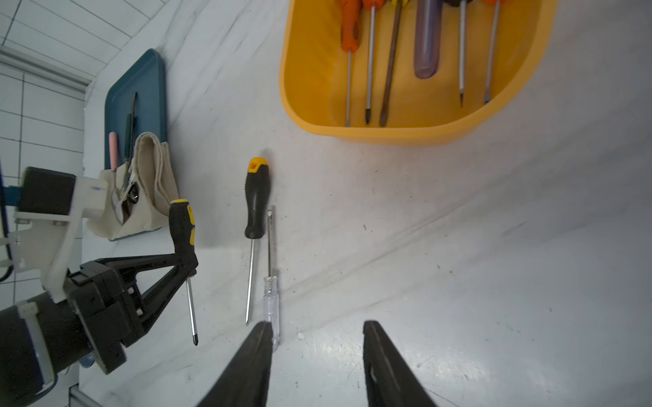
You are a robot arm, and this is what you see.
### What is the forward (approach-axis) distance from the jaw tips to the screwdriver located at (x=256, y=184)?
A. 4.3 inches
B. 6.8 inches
B. 6.8 inches

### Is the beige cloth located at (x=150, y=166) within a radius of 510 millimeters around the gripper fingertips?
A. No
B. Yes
B. Yes

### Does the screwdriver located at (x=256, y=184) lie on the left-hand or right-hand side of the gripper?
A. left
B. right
A. left

